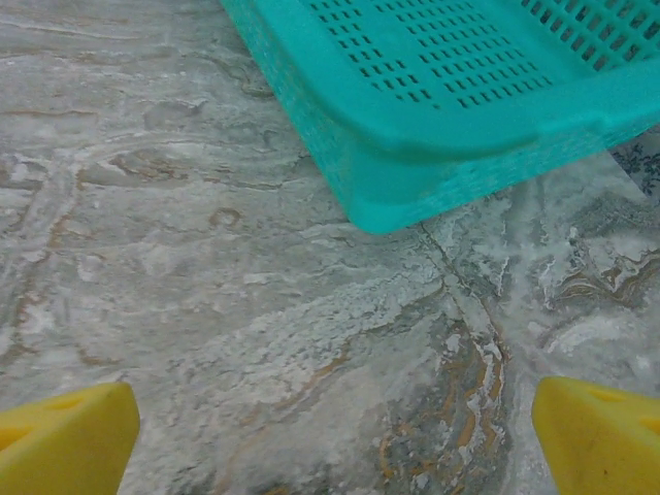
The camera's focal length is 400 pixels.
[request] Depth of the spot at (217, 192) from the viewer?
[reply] 0.202 meters
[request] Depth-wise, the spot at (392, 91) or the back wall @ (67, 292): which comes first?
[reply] No back wall in this image
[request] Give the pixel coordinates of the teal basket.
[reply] (413, 175)
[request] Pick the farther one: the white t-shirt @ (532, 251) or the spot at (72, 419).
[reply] White t-shirt not found
